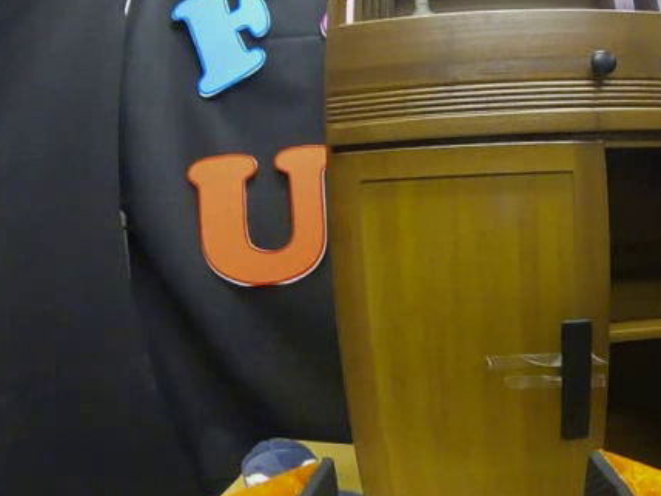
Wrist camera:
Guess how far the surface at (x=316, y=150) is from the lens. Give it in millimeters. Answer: 944mm
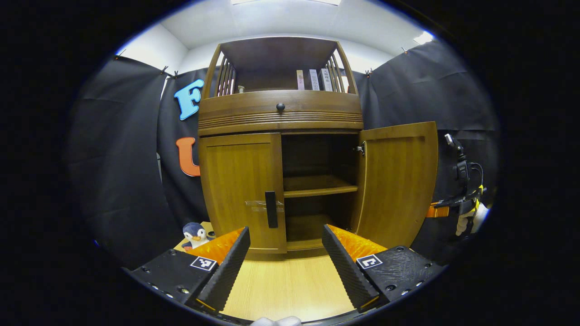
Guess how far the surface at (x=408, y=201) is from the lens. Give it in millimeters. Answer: 241mm
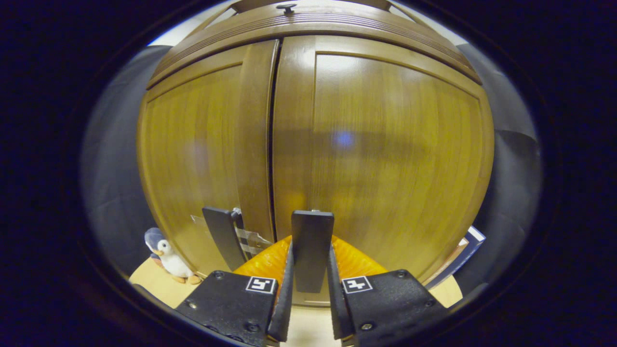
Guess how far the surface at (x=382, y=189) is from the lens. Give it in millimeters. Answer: 131mm
